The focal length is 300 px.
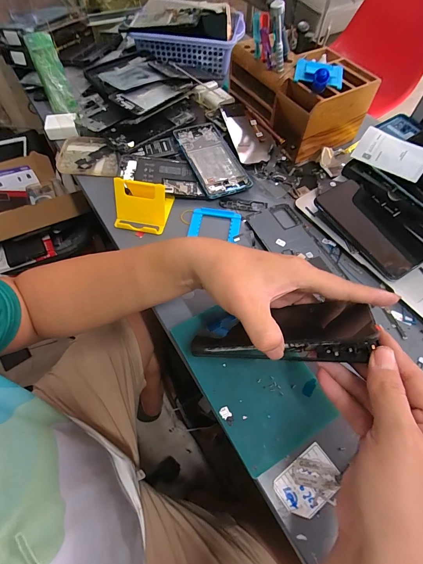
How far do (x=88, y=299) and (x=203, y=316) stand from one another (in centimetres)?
12.9

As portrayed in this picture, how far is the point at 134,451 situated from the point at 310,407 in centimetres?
36.3

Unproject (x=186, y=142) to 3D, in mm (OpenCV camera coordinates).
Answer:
(-42, -233, 505)

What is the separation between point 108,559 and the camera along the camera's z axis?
0.291 metres

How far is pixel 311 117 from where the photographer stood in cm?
43.6

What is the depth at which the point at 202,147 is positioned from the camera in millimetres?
503

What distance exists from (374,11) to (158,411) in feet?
5.483

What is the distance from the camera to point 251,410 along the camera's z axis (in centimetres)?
29.7

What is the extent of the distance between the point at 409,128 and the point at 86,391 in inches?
27.08

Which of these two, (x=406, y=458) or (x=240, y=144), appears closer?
(x=406, y=458)

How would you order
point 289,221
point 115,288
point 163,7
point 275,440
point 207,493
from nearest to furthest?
point 275,440
point 115,288
point 289,221
point 163,7
point 207,493

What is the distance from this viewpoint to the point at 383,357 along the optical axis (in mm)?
228

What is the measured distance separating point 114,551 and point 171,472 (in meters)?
0.640

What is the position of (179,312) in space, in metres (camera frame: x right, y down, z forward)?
(-0.039, 0.037, 0.368)

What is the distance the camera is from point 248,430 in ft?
0.942

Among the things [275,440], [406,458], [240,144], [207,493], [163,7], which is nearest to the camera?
[406,458]

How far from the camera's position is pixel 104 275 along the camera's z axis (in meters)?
0.325

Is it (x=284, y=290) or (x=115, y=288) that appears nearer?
(x=284, y=290)

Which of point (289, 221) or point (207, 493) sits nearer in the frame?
point (289, 221)

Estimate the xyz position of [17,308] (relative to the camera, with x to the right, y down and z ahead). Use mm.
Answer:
(-211, 28, 328)

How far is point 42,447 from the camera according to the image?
0.983 ft

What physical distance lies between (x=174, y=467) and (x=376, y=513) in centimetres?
85.5

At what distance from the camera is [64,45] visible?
627mm
